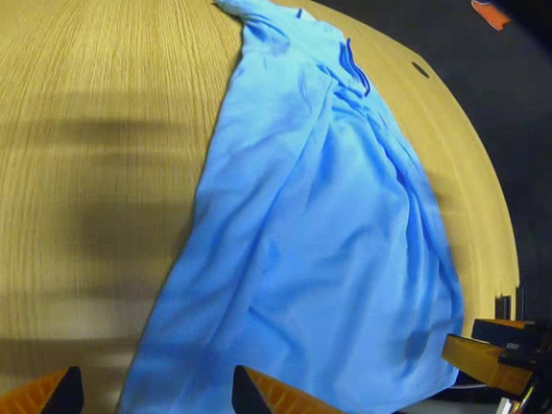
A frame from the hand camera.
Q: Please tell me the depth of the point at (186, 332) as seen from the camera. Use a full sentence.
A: The camera sees the point at (186, 332) at a depth of 0.154 metres.
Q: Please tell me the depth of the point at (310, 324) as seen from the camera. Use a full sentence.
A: The camera sees the point at (310, 324) at a depth of 0.197 metres.
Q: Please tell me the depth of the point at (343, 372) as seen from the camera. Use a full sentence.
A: The camera sees the point at (343, 372) at a depth of 0.196 metres.
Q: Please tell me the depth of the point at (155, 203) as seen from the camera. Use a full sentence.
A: The camera sees the point at (155, 203) at a depth of 0.178 metres.
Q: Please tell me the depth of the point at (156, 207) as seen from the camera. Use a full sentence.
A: The camera sees the point at (156, 207) at a depth of 0.177 metres.
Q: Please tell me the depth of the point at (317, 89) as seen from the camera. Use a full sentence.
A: The camera sees the point at (317, 89) at a depth of 0.289 metres.
